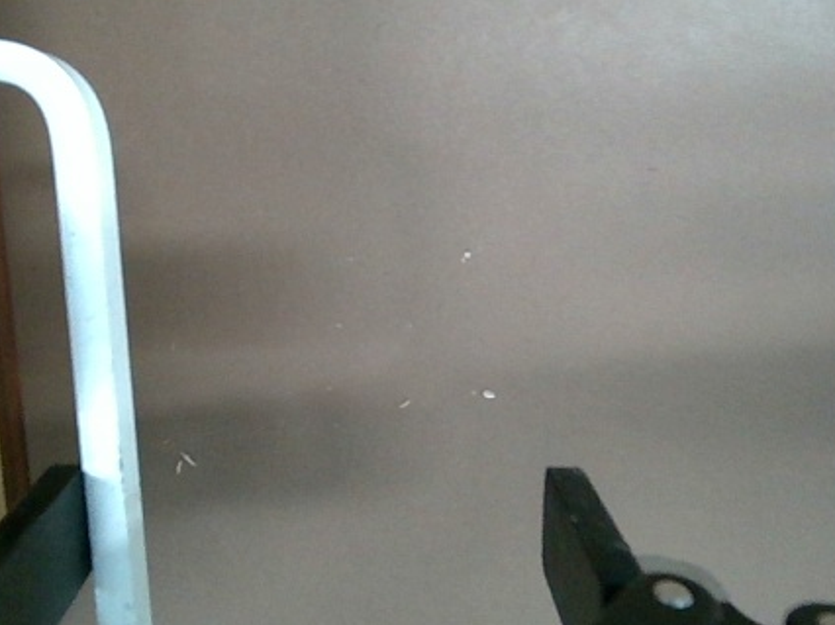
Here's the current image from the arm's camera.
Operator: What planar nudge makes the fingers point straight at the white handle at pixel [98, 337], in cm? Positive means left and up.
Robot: +3.9, +4.4
